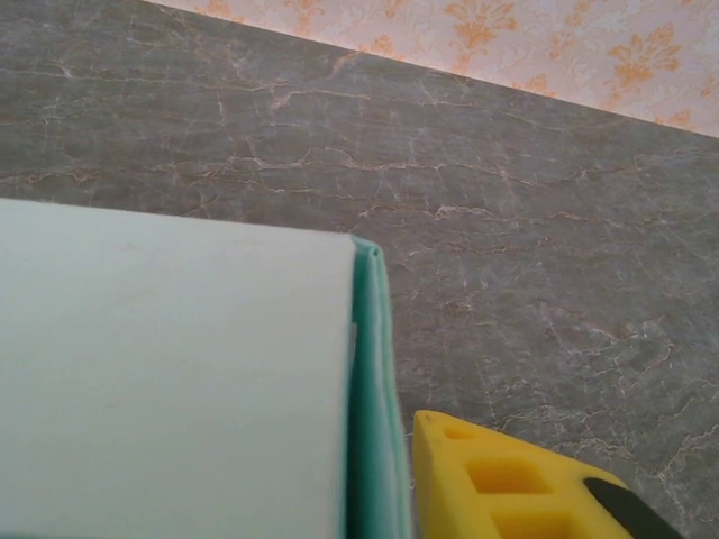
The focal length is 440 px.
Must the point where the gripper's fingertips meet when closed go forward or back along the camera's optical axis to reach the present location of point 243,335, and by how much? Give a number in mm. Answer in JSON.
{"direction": "back", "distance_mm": 18}

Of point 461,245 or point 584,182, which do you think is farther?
point 584,182

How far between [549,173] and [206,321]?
304 millimetres

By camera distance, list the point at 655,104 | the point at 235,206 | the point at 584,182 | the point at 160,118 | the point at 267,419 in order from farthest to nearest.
the point at 655,104 > the point at 584,182 > the point at 160,118 > the point at 235,206 > the point at 267,419

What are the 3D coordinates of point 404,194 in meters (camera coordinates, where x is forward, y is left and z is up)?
(0.283, -0.026, 0.046)

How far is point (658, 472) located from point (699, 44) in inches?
13.16

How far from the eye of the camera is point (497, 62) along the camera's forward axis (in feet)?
1.239

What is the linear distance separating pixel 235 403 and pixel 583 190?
31.6 cm

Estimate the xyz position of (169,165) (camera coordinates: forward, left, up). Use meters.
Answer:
(0.261, 0.117, 0.060)

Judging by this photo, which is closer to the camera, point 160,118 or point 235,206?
point 235,206

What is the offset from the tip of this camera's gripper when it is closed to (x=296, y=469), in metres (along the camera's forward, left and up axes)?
(-0.030, 0.010, 0.006)

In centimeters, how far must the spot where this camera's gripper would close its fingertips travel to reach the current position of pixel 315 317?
3.1

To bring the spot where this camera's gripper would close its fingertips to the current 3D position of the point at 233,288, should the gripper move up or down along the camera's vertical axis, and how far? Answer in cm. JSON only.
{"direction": "up", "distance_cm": 3.1}

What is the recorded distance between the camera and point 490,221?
0.931ft

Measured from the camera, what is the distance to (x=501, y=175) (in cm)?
30.9

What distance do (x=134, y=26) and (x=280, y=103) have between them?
132 millimetres

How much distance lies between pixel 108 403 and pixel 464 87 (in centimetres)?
35.9

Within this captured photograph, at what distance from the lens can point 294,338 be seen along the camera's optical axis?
76 mm

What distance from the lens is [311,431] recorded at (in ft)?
0.223

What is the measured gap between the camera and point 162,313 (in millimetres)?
76

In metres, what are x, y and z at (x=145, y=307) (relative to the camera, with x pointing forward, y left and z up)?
(0.076, 0.038, -0.007)

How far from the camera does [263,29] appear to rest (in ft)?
1.154

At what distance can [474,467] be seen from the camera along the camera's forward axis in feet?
0.232

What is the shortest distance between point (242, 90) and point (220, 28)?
0.076 metres

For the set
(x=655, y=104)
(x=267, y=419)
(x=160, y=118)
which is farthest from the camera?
(x=655, y=104)

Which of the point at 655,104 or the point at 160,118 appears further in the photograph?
the point at 655,104

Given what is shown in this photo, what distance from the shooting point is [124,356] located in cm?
7.1
